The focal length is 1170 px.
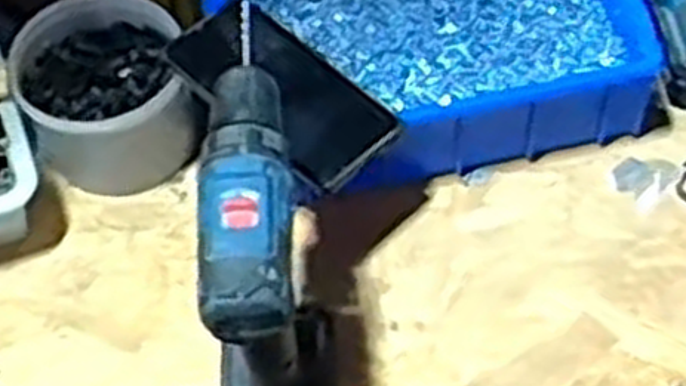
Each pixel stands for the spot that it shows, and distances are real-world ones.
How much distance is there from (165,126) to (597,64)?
308 mm

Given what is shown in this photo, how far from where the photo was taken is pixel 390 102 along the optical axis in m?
0.801

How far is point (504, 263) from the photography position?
0.807 m

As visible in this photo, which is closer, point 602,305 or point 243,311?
point 243,311

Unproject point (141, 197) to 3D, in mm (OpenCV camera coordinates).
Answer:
(-143, 4, 853)

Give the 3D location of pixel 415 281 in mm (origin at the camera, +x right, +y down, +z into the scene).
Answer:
(50, 61, 801)

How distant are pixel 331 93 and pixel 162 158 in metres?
0.149

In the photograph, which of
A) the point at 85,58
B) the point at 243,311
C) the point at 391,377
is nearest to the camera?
the point at 243,311

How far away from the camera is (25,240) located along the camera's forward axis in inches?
32.87

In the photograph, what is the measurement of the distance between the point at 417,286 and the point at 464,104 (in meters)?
0.129

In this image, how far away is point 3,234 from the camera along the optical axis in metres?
0.816

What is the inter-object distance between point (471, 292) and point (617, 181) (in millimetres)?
139

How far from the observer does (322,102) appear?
788 mm

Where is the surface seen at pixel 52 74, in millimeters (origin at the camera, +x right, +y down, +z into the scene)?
(-200, -81, 835)

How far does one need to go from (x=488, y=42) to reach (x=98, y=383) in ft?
1.170

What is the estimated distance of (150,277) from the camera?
81.4cm

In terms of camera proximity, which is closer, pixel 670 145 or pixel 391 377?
pixel 391 377

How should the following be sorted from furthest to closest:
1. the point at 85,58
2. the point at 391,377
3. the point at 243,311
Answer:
1. the point at 85,58
2. the point at 391,377
3. the point at 243,311

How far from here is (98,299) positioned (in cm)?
80.7

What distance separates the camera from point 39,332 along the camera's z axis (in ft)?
2.598

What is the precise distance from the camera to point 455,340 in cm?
77.6

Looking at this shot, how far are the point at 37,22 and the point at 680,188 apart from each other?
46.7 cm

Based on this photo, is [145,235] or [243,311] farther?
[145,235]
